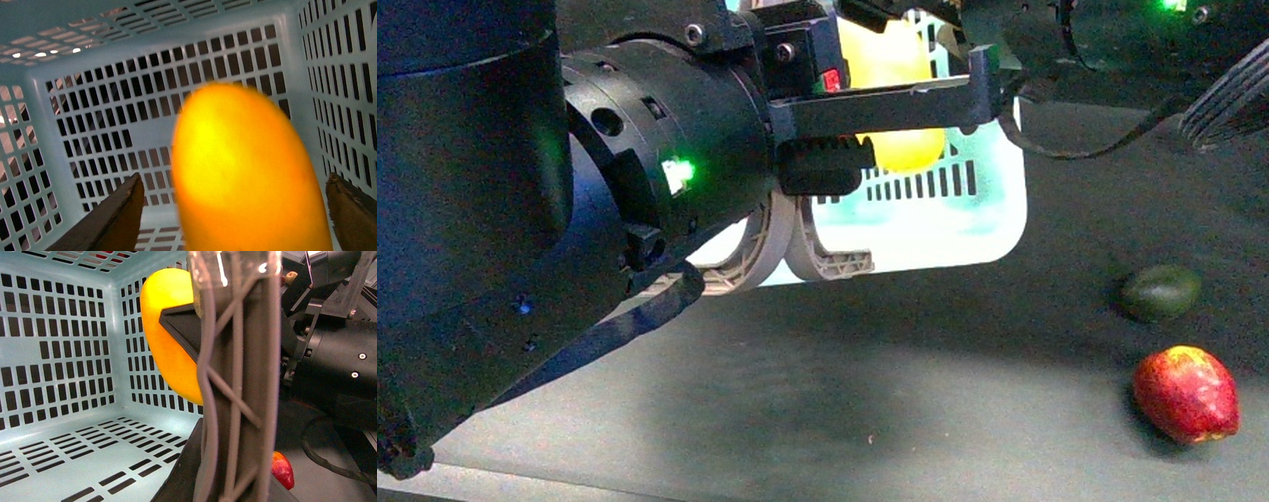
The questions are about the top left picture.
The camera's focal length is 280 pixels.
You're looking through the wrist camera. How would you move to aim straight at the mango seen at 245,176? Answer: Right: 0.2 inches / up: 0.5 inches.
